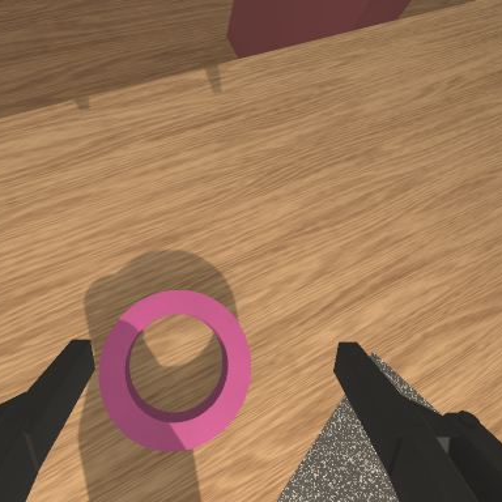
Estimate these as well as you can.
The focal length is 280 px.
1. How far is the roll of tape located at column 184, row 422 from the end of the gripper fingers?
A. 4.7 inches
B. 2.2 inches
A. 4.7 inches
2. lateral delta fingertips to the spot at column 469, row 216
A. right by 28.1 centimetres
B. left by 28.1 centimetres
A. right by 28.1 centimetres
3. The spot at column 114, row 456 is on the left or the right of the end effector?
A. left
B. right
A. left
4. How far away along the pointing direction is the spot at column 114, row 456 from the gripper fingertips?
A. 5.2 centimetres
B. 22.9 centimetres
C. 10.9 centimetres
A. 5.2 centimetres
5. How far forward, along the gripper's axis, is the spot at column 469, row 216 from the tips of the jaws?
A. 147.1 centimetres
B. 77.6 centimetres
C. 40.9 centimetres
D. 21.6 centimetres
D. 21.6 centimetres
